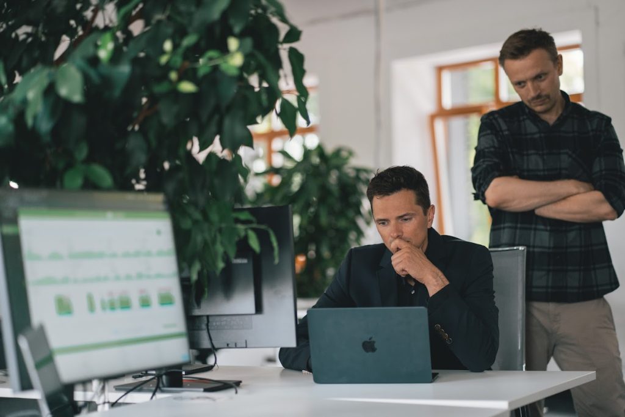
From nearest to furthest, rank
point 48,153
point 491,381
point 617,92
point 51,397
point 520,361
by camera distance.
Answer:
point 51,397 → point 48,153 → point 491,381 → point 520,361 → point 617,92

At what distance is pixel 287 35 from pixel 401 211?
3.12 ft

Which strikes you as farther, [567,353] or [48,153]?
[567,353]

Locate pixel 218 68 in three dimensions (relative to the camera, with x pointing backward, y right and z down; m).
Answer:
(-1.56, -0.18, -0.27)

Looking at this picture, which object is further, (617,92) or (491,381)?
(617,92)

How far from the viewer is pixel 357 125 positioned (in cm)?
630

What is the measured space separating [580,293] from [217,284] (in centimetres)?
136

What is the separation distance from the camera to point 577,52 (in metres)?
5.38

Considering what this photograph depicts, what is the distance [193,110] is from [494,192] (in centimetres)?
150

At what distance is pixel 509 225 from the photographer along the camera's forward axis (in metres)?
2.89

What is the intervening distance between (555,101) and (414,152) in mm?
3382

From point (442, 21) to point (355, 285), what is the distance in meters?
3.64

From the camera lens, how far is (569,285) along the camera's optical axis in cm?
278

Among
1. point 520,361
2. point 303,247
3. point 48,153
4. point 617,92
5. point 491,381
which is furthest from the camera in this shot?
point 303,247

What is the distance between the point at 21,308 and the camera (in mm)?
1406

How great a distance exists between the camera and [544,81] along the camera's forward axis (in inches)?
112

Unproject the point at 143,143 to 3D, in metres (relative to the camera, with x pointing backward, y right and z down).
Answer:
(-1.63, -0.35, -0.13)

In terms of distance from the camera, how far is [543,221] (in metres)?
2.85

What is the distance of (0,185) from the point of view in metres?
1.62

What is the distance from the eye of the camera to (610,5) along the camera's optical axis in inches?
195

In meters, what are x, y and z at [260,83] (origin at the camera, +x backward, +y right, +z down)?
(-1.69, -0.11, -0.26)

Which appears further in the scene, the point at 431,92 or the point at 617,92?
the point at 431,92

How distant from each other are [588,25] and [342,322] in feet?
12.2
